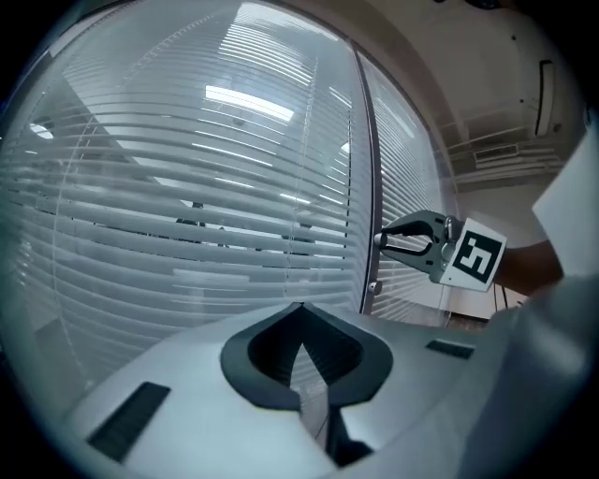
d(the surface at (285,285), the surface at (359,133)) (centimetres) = 37.5
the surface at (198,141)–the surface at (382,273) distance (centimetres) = 44.2
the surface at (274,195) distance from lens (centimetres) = 19.6
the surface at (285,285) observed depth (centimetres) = 20.3
